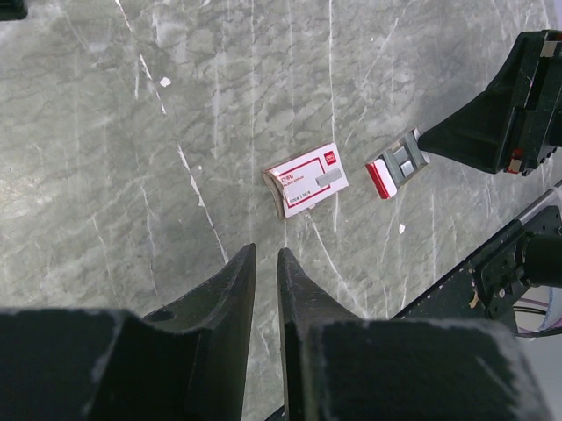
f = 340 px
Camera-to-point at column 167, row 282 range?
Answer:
About 0.228 m.
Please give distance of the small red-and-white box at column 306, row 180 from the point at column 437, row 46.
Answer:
That's roughly 0.236 m.
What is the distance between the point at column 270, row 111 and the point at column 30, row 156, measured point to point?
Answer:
Looks like 0.160 m.
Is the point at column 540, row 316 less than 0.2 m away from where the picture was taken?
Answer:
Nope.
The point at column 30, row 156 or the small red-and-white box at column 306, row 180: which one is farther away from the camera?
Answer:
The small red-and-white box at column 306, row 180 is deeper.
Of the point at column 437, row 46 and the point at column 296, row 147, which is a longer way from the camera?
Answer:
That would be the point at column 437, row 46.
